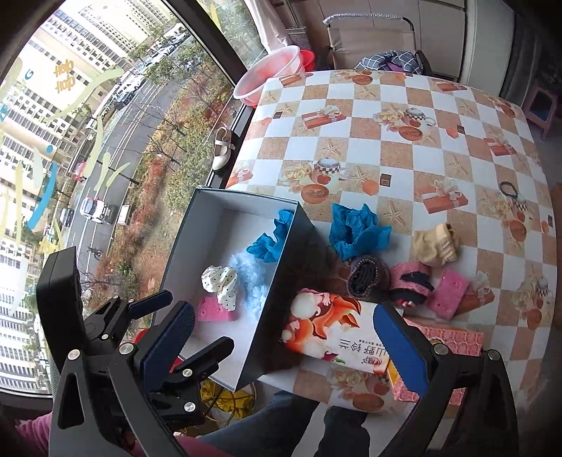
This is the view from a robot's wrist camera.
- Tell me by how much the spot at pixel column 234, row 411 is farther from the camera than the spot at pixel column 302, row 382. Report lengths in millimetres. Just the number.
= 455
- Looking at this photo, what's the depth of the spot at pixel column 297, row 143, in millimetres? Just the number.
= 432
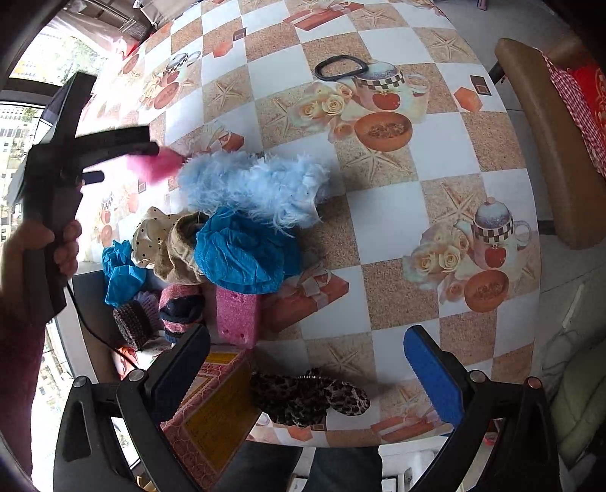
- Looking at this photo, what's the depth of the spot at pixel column 166, row 243, in millimetres? Just the number.
= 197
